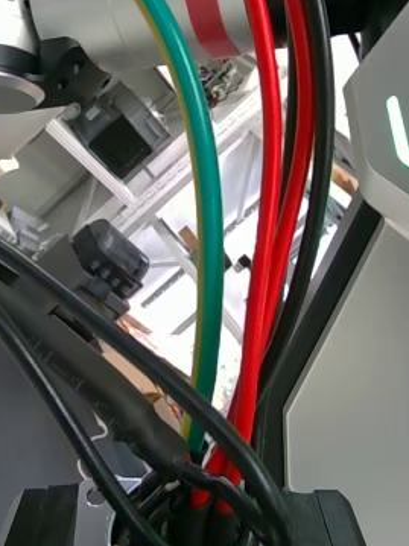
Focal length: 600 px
I'd like the distance from the camera to the point at column 0, row 425. Use a full sentence.
From the lens, the point at column 0, row 425 is about 2.06 m away.
Which is nearer in depth, the point at column 196, row 531 or the point at column 107, row 149? Use a full sentence.
In the comparison between the point at column 196, row 531 and the point at column 107, row 149, the closer to the camera is the point at column 196, row 531.
I'm checking: the point at column 101, row 522 further than 0.2 m from the camera?
No
I want to know how far the point at column 95, row 152 is from the camera. Use a full sentence.
In camera coordinates, the point at column 95, row 152 has a depth of 3.03 m.
How big is the depth gap between the point at column 2, row 384 and the point at column 263, row 511? Use a full sentence.
From the camera, the point at column 2, row 384 is more distant than the point at column 263, row 511 by 2.16 m.
How far is the point at column 107, row 149 away from the point at column 263, row 511? Use a full sentence.
The actual distance between the point at column 107, row 149 and the point at column 263, row 511 is close to 3.06 m.
